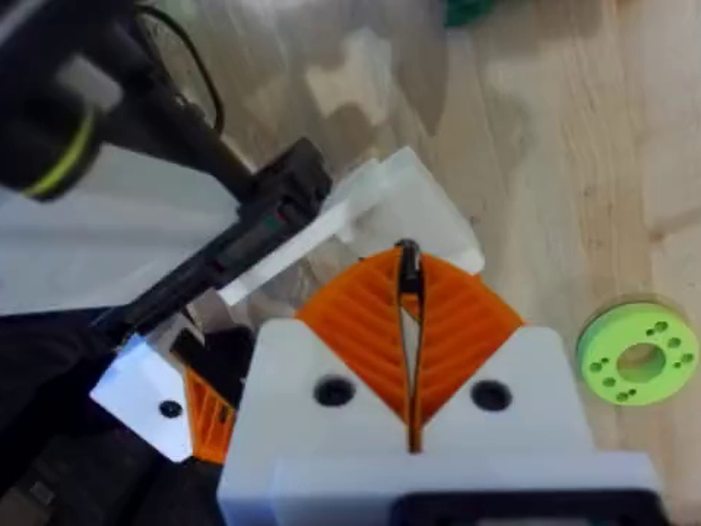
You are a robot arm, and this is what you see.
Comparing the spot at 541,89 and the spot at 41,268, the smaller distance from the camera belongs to the spot at 41,268.
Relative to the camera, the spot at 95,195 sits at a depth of 14 centimeters.
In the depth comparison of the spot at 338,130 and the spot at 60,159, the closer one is the spot at 60,159.
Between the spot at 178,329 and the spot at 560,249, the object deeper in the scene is the spot at 560,249.
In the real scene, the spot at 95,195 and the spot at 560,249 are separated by 34 centimeters, point to point.
